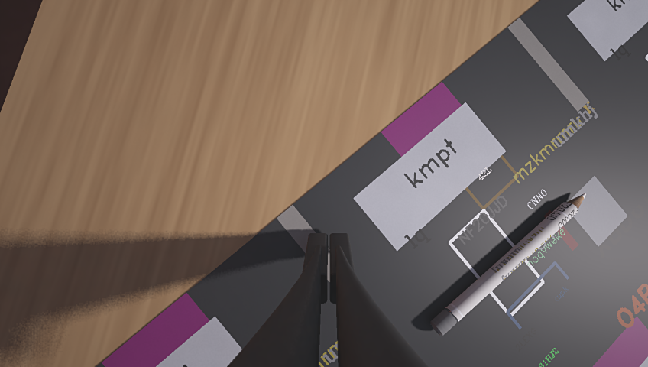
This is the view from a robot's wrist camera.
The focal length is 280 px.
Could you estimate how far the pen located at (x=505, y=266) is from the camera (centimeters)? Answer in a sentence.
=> Relative to the camera, the pen located at (x=505, y=266) sits at a depth of 14.6 centimeters.
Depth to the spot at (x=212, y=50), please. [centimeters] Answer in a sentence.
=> Measured from the camera, the spot at (x=212, y=50) is 14.9 centimeters away.
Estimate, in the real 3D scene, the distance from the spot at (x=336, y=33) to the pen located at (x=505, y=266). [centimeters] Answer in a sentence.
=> The pen located at (x=505, y=266) lies at a distance from the spot at (x=336, y=33) of about 15.4 centimeters.
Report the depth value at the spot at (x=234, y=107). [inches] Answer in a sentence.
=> The spot at (x=234, y=107) appears at a camera distance of 5.8 inches.
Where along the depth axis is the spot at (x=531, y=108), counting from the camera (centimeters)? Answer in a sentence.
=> The spot at (x=531, y=108) is at a depth of 16.5 centimeters.
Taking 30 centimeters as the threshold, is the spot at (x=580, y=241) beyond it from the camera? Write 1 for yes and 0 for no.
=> 0
